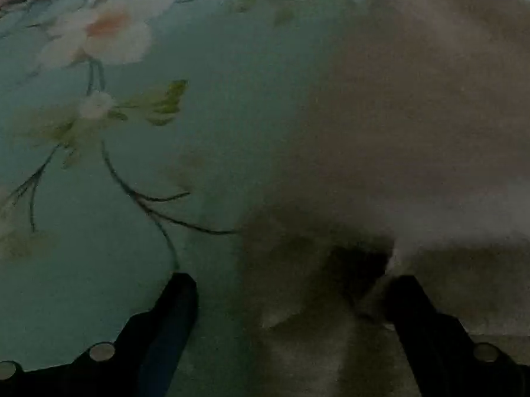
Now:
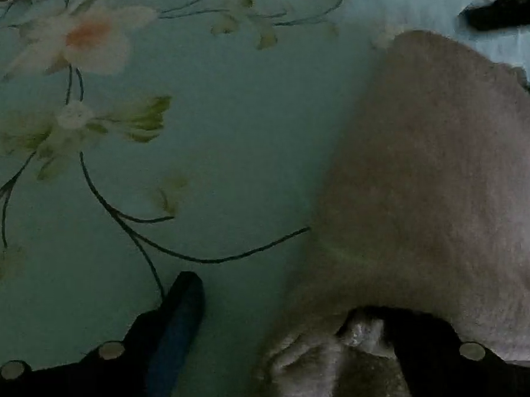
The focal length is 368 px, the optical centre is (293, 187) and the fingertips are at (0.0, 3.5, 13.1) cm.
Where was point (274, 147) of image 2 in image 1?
[290, 121]
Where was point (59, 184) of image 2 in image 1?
[83, 171]
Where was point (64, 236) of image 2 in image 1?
[88, 220]
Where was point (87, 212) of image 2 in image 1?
[109, 195]
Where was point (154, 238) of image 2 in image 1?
[172, 214]
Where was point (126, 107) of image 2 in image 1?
[145, 93]
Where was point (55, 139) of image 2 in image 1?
[78, 129]
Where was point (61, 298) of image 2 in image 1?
[86, 278]
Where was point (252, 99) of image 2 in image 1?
[269, 75]
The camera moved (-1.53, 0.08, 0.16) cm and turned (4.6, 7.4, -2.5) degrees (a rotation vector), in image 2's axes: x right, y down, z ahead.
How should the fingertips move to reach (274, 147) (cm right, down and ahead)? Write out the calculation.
In image 1: (290, 121)
Lens distortion: small
Corrected for the turn = (290, 121) rotated by (-4.6, -7.4, 2.5) degrees = (245, 150)
Parallax in x = 245 - 274 = -29 px
Pixels from centre = 245 - 293 = -48 px
Depth = (focal length · move right - pixels from centre · move ahead) / parallax = (368 · (-1.53) - (-48) · 0.16) / (-29) = (-563.04 - (-7.68)) / (-29) = -555.36 / (-29) = 19.2 cm
Right of the camera = (x - centre x) · depth / focal length = (274 - 293) · 19.2 / 368 = -1.0 cm
Down from the camera = (y - centre y) · depth / focal length = (147 - 187) · 19.2 / 368 = -2.1 cm
From the fingertips = (right, down, depth) - fingertips = (-1.0, -2.1, 19.2) - (0.0, 3.5, 13.1) = (-1.0, -5.6, 6.1) cm
Would closing now pinch that exact spot? no
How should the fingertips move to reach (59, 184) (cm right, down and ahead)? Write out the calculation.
In image 1: (83, 171)
Lens distortion: too large to triangulate
Depth ≈ 14.1 cm
Right of the camera ≈ -10.5 cm
Down from the camera ≈ -0.2 cm
From the fingertips = (right, down, depth) - fingertips = (-10.5, -0.2, 14.1) - (0.0, 3.5, 13.1) = (-10.5, -3.7, 1.0) cm
Would closing now pinch that exact spot? no
